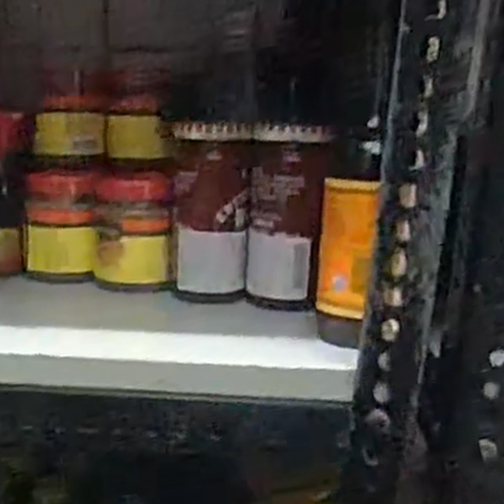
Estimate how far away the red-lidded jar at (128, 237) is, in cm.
67.4
